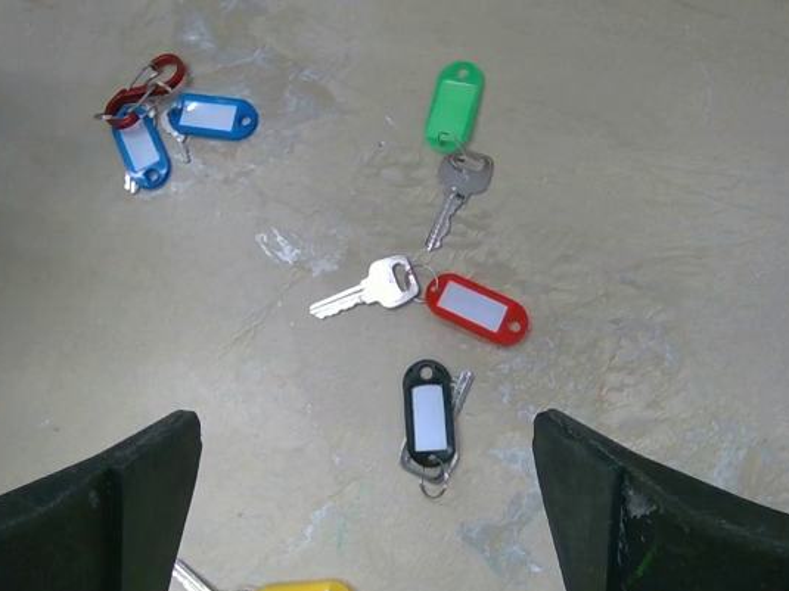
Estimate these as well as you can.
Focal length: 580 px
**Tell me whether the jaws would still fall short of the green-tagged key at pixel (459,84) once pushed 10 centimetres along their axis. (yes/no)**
yes

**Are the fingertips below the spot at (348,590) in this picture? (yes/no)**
no

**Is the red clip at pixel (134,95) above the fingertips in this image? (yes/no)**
yes

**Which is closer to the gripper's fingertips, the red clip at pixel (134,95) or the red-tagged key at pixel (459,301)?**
red-tagged key

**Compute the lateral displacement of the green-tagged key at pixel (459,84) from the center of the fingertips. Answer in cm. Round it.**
right 5

